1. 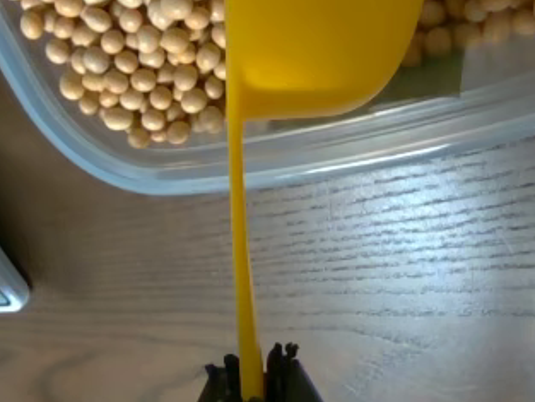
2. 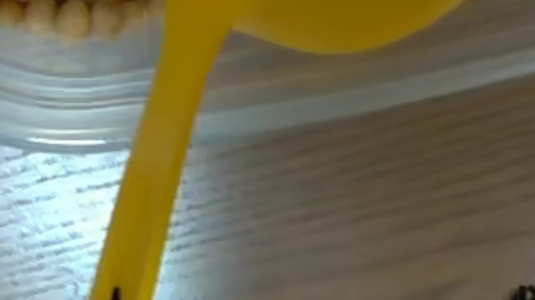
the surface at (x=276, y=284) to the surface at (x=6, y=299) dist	9.4 cm
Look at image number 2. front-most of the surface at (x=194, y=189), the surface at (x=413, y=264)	the surface at (x=194, y=189)
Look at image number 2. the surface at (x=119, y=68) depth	9.1 cm
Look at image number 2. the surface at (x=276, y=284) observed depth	20.9 cm
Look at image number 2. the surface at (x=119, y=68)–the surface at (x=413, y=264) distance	16.0 cm
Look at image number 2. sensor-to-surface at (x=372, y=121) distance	18.5 cm
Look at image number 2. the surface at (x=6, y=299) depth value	18.4 cm
